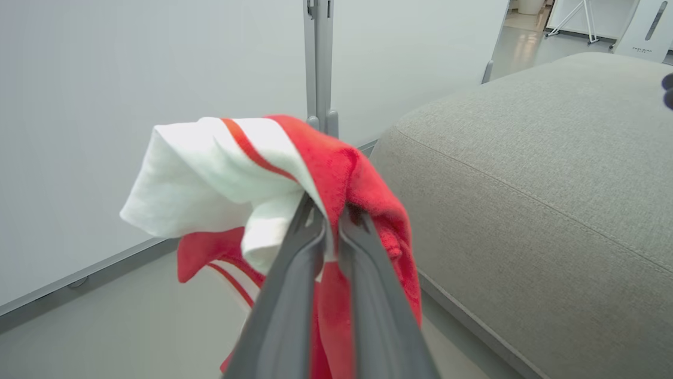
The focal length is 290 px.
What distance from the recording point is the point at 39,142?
1.313 feet

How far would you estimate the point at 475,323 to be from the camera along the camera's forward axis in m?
0.477

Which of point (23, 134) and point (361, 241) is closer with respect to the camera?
point (361, 241)

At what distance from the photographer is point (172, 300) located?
58.1cm

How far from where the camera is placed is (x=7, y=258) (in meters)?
0.438

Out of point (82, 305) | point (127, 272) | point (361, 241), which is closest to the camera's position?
point (361, 241)

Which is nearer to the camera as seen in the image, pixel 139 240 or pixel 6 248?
pixel 6 248

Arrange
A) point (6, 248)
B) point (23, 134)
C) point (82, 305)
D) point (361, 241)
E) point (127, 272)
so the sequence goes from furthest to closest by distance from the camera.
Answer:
point (127, 272), point (82, 305), point (6, 248), point (23, 134), point (361, 241)

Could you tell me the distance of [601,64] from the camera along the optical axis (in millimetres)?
758

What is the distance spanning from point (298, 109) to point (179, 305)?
49.8cm

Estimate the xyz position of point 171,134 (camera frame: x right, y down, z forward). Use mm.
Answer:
(-53, -18, 92)

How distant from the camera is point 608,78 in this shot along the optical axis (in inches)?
25.20

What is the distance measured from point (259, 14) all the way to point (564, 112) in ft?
1.855

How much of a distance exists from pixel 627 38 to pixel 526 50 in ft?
2.601

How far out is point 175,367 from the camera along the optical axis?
1.607 feet

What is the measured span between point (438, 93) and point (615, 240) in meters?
0.907

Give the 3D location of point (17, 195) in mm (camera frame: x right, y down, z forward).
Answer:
(-494, 11, 410)

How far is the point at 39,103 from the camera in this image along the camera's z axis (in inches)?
14.91

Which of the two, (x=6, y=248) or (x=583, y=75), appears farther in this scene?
(x=583, y=75)

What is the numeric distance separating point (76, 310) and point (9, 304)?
0.108 m

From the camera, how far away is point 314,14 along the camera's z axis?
0.617m

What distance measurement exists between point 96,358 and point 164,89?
0.485 metres

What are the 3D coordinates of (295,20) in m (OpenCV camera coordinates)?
(-0.084, -0.355, 0.590)
